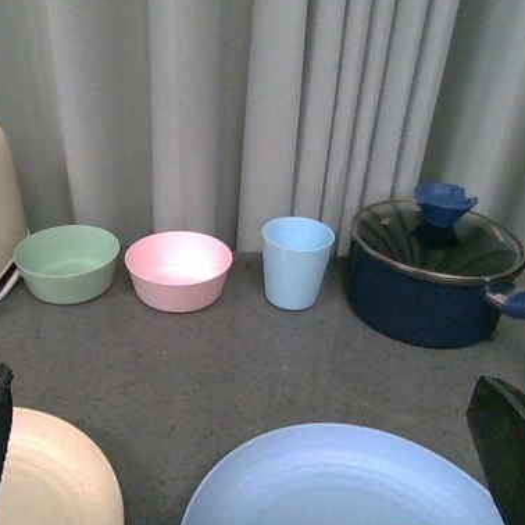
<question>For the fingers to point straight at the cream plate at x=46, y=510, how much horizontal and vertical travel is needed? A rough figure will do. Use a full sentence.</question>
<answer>The planar move that aligns the end effector with the cream plate at x=46, y=510 is 4 in left and 10 in down.</answer>
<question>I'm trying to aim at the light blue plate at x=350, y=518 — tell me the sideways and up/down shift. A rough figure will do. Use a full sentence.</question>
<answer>To face the light blue plate at x=350, y=518 head-on, the hand should translate 4 in right and 11 in down.</answer>
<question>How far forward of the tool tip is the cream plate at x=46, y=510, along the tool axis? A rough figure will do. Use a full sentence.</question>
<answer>Only counting the approach direction, the cream plate at x=46, y=510 is forward of the fingertip plane by 7 in.</answer>
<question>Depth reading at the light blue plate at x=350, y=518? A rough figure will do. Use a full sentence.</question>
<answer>Measured from the camera, the light blue plate at x=350, y=518 is 15 in away.</answer>
